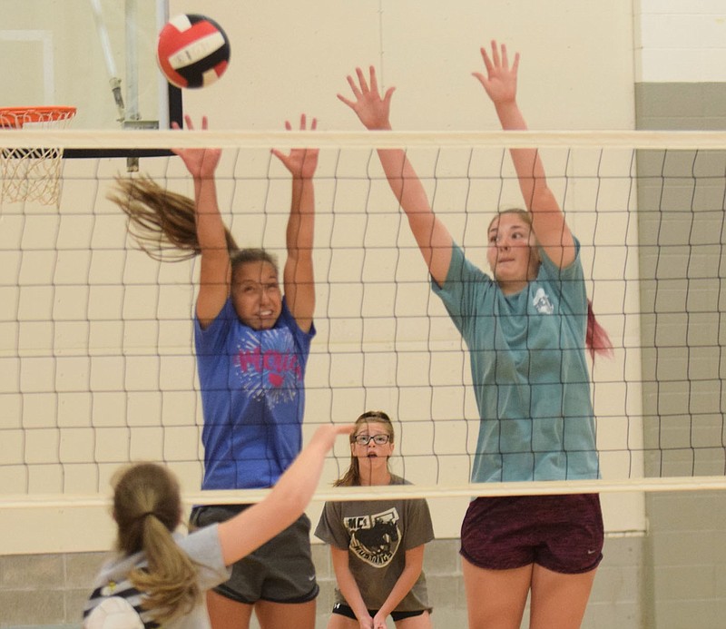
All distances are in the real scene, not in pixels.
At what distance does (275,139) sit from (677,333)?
5.04 metres

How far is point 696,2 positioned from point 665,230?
126cm

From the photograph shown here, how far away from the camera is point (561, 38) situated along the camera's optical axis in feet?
37.5

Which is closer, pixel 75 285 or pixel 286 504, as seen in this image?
pixel 286 504

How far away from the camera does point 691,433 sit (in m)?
11.4

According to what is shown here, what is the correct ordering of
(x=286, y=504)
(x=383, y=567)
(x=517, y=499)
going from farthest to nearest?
1. (x=383, y=567)
2. (x=517, y=499)
3. (x=286, y=504)

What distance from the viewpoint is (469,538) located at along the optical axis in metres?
6.95

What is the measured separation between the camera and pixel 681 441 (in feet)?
37.5

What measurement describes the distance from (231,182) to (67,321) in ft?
3.73

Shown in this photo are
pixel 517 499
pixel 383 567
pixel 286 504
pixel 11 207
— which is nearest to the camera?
pixel 286 504

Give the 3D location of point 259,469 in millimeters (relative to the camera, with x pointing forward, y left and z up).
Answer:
(6988, 338, -509)

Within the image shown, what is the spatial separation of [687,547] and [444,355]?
5.48 feet

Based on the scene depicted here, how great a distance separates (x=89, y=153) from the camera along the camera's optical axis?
10.6 metres

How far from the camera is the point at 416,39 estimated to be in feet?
37.1

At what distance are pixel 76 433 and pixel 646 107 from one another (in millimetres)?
3478

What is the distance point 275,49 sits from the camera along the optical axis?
11.2 metres

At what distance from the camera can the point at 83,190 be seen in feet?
36.4

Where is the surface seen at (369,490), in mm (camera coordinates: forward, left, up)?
(7094, -23, -587)

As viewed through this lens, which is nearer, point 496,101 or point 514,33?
point 496,101

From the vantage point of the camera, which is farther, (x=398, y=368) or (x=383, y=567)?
(x=398, y=368)

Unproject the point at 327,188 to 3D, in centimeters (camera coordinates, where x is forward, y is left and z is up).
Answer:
(1141, 19, 68)

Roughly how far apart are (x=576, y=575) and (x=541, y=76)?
5101mm

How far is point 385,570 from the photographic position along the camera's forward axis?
29.0 feet
